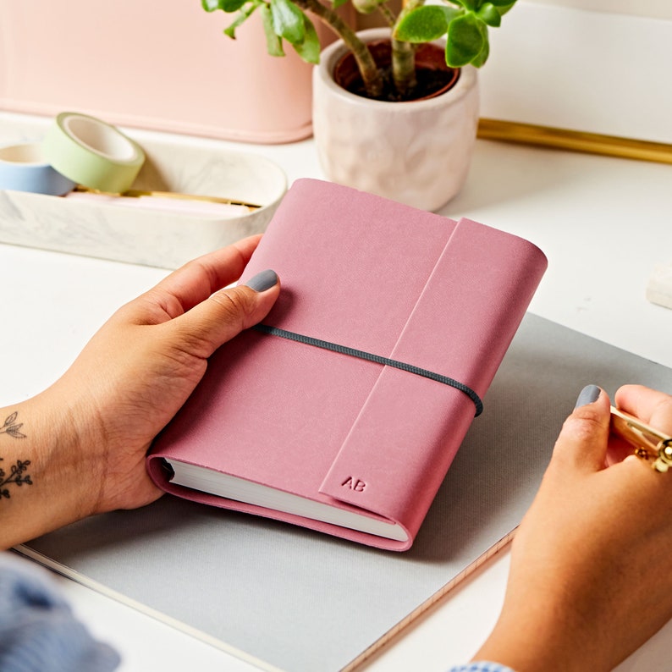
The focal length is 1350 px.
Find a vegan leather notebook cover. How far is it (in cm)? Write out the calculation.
Location: (340, 393)
Opposite edges: (235, 508), (472, 223)
Size in the image = √((472 - 235)² + (508 - 223)²) = 371 px
Real size ≈ 17.9 cm
Depth = focal length × real size / size in the image = 1350 × 17.9 / 371 = 65.1 cm
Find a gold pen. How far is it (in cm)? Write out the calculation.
Location: (168, 195)
Opposite edges: (74, 190), (260, 206)
Size in the image = √((260 - 74)² + (206 - 190)²) = 187 px
Real size ≈ 11.6 cm
Depth = focal length × real size / size in the image = 1350 × 11.6 / 187 = 83.7 cm
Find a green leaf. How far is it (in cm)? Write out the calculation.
Location: (426, 24)
Opposite edges: (393, 35), (462, 10)
Size in the image = √((462 - 393)² + (35 - 10)²) = 73 px
Real size ≈ 3.9 cm
Depth = focal length × real size / size in the image = 1350 × 3.9 / 73 = 72.1 cm
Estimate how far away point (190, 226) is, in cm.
77.8
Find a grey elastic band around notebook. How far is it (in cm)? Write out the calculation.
Location: (374, 358)
Opposite edges: (254, 326), (482, 402)
Size in the image = √((482 - 254)² + (402 - 326)²) = 240 px
Real size ≈ 11.7 cm
Depth = focal length × real size / size in the image = 1350 × 11.7 / 240 = 65.8 cm
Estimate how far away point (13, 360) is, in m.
0.741
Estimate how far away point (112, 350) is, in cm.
66.0
